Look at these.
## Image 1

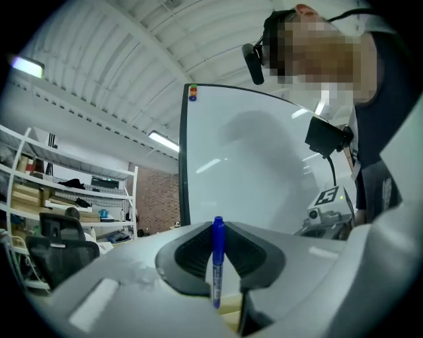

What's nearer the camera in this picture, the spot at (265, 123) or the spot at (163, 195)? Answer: The spot at (265, 123).
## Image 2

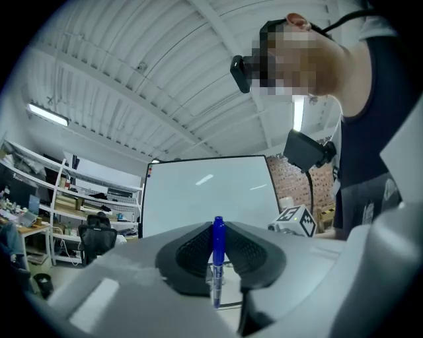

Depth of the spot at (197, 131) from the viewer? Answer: Approximately 2.03 m.
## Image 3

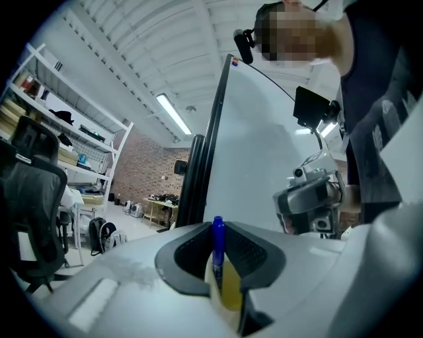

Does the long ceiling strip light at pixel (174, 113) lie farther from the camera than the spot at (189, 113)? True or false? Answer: False.
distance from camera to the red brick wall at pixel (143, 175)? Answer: Approximately 3.00 m.
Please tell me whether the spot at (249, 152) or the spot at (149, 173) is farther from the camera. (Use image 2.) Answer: The spot at (249, 152).
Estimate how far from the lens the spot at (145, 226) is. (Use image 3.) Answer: Approximately 2.24 m.
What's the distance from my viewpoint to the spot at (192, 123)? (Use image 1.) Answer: Approximately 0.28 m.
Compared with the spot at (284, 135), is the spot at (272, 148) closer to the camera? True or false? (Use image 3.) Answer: True.
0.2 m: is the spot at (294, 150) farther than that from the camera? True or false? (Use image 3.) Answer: True.
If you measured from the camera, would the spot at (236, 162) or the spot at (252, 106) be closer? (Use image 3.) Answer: The spot at (236, 162).
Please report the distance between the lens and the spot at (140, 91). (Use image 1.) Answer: Approximately 1.05 m.
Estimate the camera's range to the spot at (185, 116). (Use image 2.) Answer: Approximately 1.66 m.
